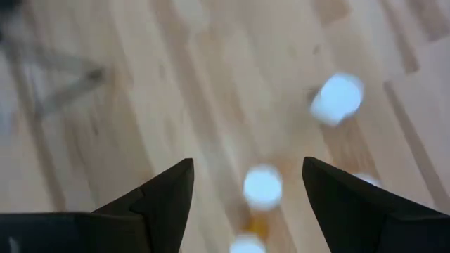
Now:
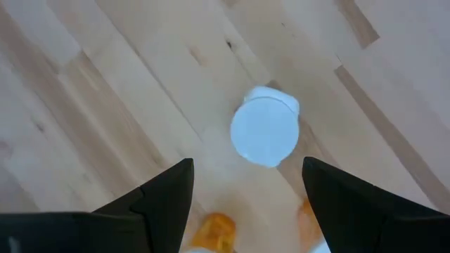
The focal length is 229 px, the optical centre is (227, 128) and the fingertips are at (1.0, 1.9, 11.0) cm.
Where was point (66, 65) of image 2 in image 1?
[196, 33]
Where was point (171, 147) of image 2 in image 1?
[252, 109]
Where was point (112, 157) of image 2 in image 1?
[208, 107]
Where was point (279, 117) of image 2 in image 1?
[347, 92]
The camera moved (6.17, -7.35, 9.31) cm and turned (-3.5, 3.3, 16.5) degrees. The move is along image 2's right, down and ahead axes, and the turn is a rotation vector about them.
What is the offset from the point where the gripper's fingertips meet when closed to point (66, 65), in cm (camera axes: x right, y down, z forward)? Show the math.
In image 1: (196, 33)
Lens distortion: small
Without the rotation = (196, 33) rotated by (3.5, -3.3, -16.5) degrees = (153, 30)
Parallax in x = 153 - 66 = 87 px
Pixels from centre = 153 - 227 = -74 px
Depth = (focal length · move right - pixels from centre · move ahead) / parallax = (229 · 6.17 - (-74) · 9.31) / 87 = (1412.93 - (-688.94)) / 87 = 2101.87 / 87 = 24.2 cm
Right of the camera ≈ -17.3 cm
Down from the camera ≈ -6.8 cm
From the fingertips = (right, down, depth) - fingertips = (-17.3, -6.8, 24.2) - (1.0, 1.9, 11.0) = (-18.3, -8.7, 13.2) cm
Between the fingers? no
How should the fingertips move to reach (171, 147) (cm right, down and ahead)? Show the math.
In image 1: (252, 109)
Lens distortion: small
Without the rotation = (252, 109) rotated by (3.5, -3.3, -16.5) degrees = (231, 91)
Parallax in x = 231 - 171 = 60 px
Pixels from centre = 231 - 227 = 4 px
Depth = (focal length · move right - pixels from centre · move ahead) / parallax = (229 · 6.17 - 4 · 9.31) / 60 = (1412.93 - 37.24) / 60 = 1375.69 / 60 = 22.9 cm
Right of the camera = (x - centre x) · depth / focal length = (171 - 227) · 22.9 / 229 = -5.6 cm
Down from the camera = (y - centre y) · depth / focal length = (147 - 128) · 22.9 / 229 = 1.9 cm
From the fingertips = (right, down, depth) - fingertips = (-5.6, 1.9, 22.9) - (1.0, 1.9, 11.0) = (-6.6, 0.0, 11.9) cm
Between the fingers? no
